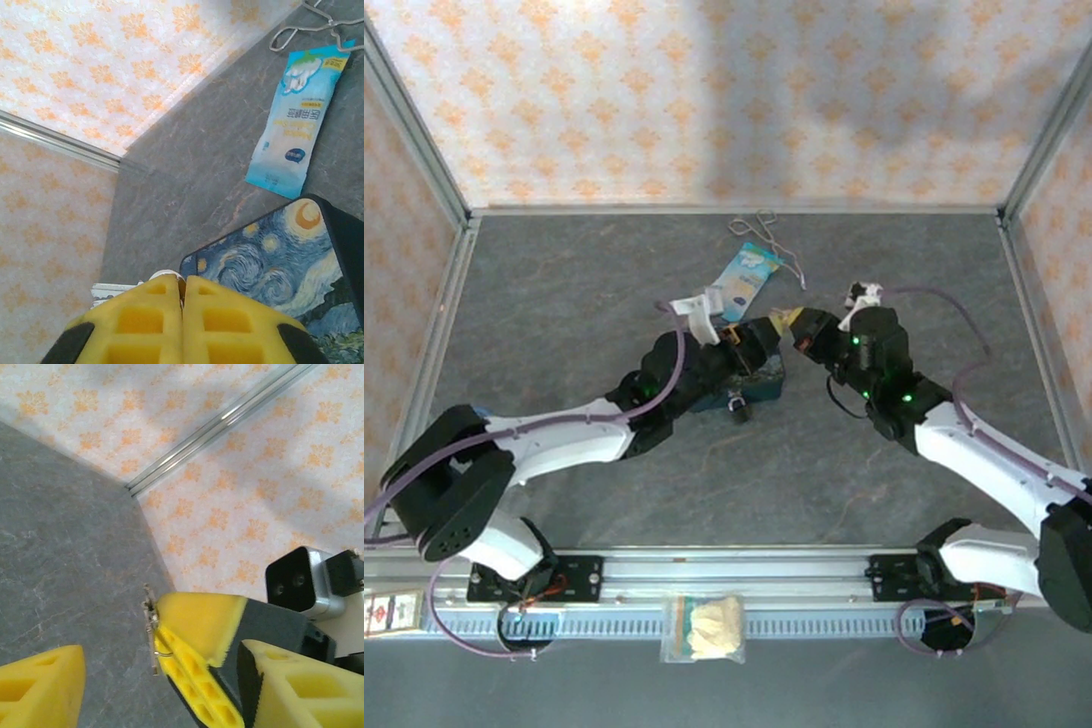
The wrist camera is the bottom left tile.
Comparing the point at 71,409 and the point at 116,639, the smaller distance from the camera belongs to the point at 116,639.
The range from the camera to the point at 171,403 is 0.63 metres.
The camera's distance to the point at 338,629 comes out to 0.17 metres.
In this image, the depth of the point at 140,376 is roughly 0.54 metres.
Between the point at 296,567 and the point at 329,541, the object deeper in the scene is the point at 329,541.
